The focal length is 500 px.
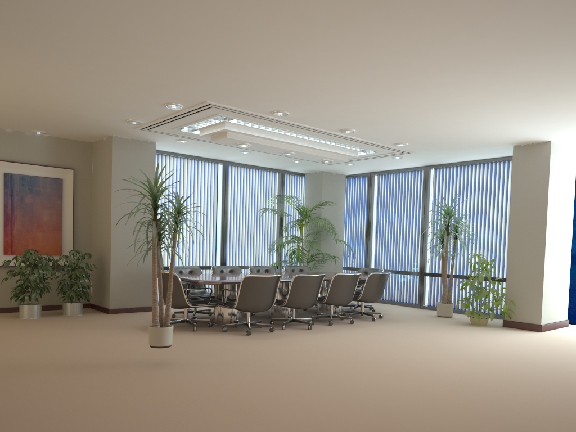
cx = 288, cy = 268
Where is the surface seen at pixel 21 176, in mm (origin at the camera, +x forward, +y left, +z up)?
(8305, 4469, 1538)

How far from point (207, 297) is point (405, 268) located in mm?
4984

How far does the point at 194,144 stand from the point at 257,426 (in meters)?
6.62

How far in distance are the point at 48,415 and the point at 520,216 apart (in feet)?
24.6

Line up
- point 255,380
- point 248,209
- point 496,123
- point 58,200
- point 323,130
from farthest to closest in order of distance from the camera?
point 248,209 > point 58,200 > point 323,130 > point 496,123 > point 255,380

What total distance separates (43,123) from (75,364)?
14.7 feet

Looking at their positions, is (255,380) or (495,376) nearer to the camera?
(255,380)

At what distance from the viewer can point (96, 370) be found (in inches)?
189

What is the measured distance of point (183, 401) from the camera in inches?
156

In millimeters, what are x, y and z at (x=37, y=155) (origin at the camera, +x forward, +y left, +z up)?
(8486, 4287, 1937)

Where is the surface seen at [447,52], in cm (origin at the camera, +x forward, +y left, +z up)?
(445, -143, 194)

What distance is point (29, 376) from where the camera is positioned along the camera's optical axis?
4566 mm

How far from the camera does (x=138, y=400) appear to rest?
13.0 feet

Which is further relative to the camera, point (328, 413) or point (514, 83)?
point (514, 83)

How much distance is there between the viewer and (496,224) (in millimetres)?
9540

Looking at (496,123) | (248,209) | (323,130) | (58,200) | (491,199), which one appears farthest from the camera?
(248,209)

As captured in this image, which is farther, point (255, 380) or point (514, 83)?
point (514, 83)

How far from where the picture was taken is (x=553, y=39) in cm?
410

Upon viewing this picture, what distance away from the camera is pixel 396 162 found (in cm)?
1018

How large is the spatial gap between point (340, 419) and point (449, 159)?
7.38 meters

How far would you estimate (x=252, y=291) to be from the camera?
6866mm

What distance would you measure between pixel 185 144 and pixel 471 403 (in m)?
6.83

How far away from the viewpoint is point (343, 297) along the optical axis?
26.4 ft
